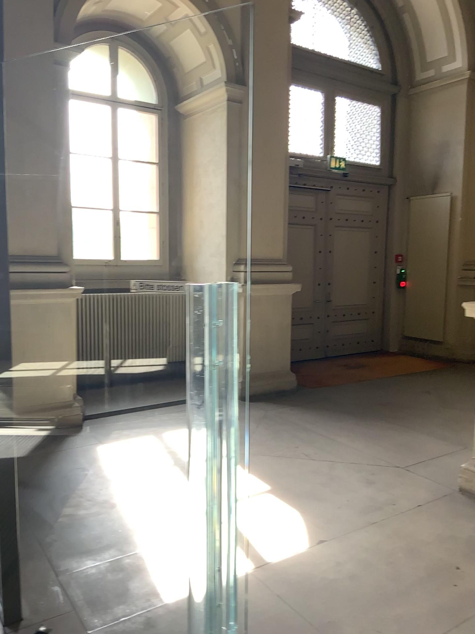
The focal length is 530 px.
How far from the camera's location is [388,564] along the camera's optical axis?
2.76 metres

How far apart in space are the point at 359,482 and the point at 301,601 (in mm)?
1429

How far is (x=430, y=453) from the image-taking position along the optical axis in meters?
4.34

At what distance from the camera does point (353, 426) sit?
16.4 feet

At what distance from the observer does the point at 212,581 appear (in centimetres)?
160

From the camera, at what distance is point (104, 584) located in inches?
101

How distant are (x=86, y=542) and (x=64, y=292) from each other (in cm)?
244

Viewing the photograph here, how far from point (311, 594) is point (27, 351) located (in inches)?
129

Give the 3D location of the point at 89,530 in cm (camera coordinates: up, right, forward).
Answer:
(-128, -86, 308)

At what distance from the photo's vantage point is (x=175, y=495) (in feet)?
11.6

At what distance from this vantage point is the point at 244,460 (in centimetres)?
412

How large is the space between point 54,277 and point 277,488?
2.65 meters

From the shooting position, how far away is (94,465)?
3.94 meters

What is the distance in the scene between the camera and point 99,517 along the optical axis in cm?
322

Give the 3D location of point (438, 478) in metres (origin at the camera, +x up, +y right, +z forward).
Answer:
(-1.23, 1.48, 3.87)

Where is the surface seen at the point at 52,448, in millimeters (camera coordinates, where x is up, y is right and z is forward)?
(-1124, -1503, 4293)
